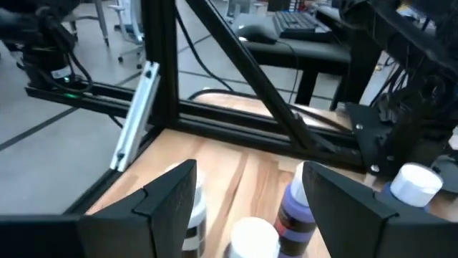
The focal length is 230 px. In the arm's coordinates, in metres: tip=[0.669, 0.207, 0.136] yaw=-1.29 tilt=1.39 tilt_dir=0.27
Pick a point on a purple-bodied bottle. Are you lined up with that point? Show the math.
Purple-bodied bottle: pixel (293, 208)
Spot straight below the gripper: (243, 228)
Error right in the image ≈ 0.044 m
Error up in the image ≈ 0.039 m
Image right, in the arm's axes = (cos(yaw), sin(yaw)) = (cos(-1.29), sin(-1.29)) = (0.277, -0.961)
Image up, in the arm's axes = (-sin(yaw), cos(yaw)) = (0.961, 0.277)
Move = error right * image right + error up * image up = 0.044 * (0.277, -0.961) + 0.039 * (0.961, 0.277) = (0.050, -0.031) m
Goal = tip + move = (0.669, 0.207) + (0.050, -0.031) = (0.719, 0.176) m
Distance to move = sqrt(0.050^2 + (-0.031)^2) = 0.059 m
Lined up (within 0.02 m)? 0.059 >= 0.02, so no
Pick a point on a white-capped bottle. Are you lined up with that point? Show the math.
White-capped bottle: pixel (250, 239)
Spot straight below the gripper: (243, 228)
Error right in the image ≈ 0.003 m
Error up in the image ≈ -0.006 m
Image right, in the arm's axes = (cos(yaw), sin(yaw)) = (cos(-1.29), sin(-1.29)) = (0.277, -0.961)
Image up, in the arm's axes = (-sin(yaw), cos(yaw)) = (0.961, 0.277)
Move = error right * image right + error up * image up = 0.003 * (0.277, -0.961) + (-0.006) * (0.961, 0.277) = (-0.005, -0.005) m
Goal = tip + move = (0.669, 0.207) + (-0.005, -0.005) = (0.664, 0.202) m
Distance to move = sqrt((-0.005)^2 + (-0.005)^2) = 0.007 m
Lined up (within 0.02 m)? 0.007 < 0.02, so yes
